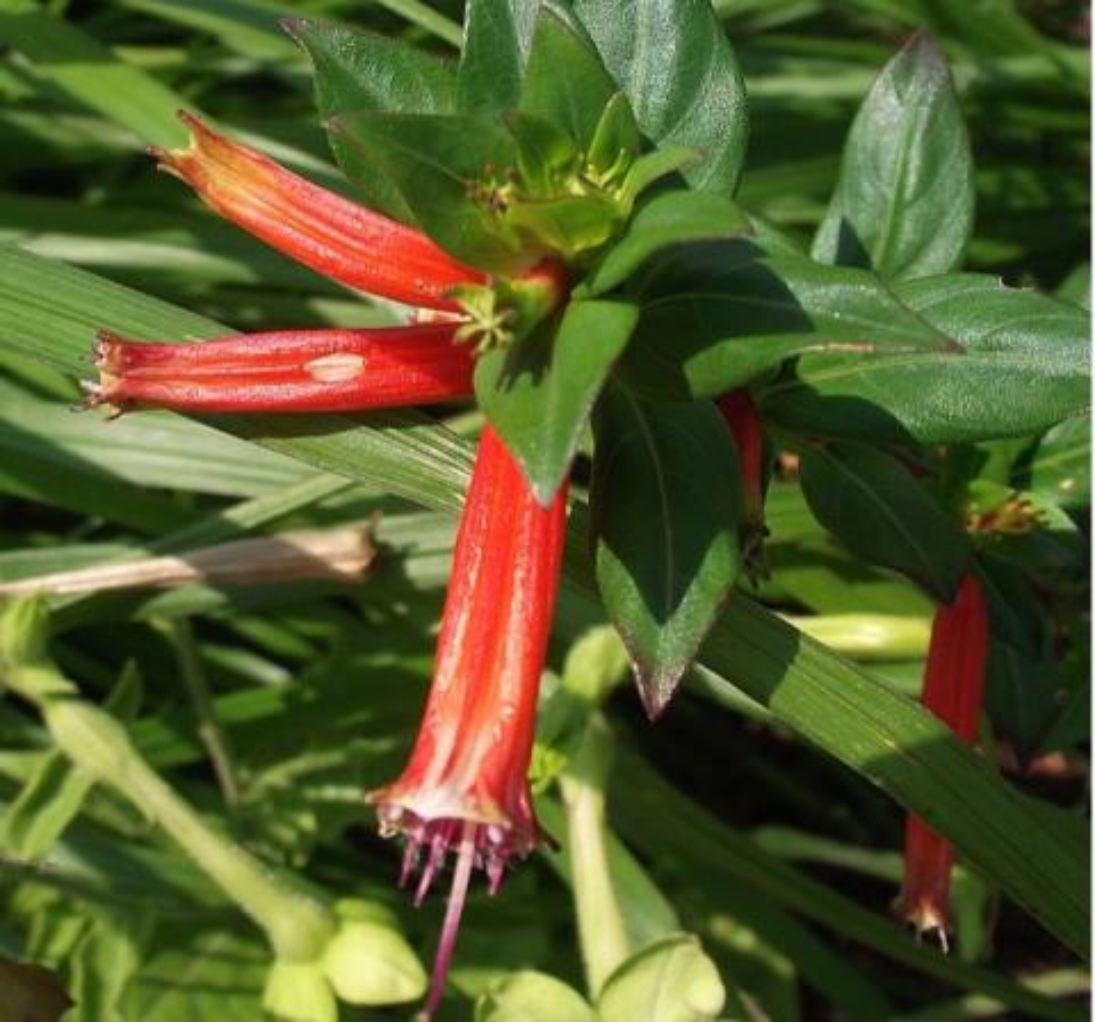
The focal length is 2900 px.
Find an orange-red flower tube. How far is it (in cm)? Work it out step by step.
Pixel: (286, 370)
Edge pixels: (85, 384), (473, 366)
Apparent size = √((473 - 85)² + (384 - 366)²) = 388 px
Physical size ≈ 2.6 cm
Distance from the camera = focal length · physical size / apparent size = 2900 · 2.6 / 388 = 19.4 cm
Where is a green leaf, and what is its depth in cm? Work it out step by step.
Pixel: (758, 318)
Edge pixels: (639, 327), (938, 331)
Apparent size = √((938 - 639)² + (331 - 327)²) = 299 px
Physical size ≈ 1.9 cm
Distance from the camera = focal length · physical size / apparent size = 2900 · 1.9 / 299 = 18.4 cm
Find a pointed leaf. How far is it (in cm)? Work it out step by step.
Pixel: (662, 530)
Edge pixels: (660, 404), (664, 706)
Apparent size = √((664 - 660)² + (706 - 404)²) = 302 px
Physical size ≈ 2.0 cm
Distance from the camera = focal length · physical size / apparent size = 2900 · 2.0 / 302 = 19.2 cm
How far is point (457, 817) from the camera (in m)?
0.185
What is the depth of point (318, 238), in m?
0.193
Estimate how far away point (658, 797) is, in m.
0.293
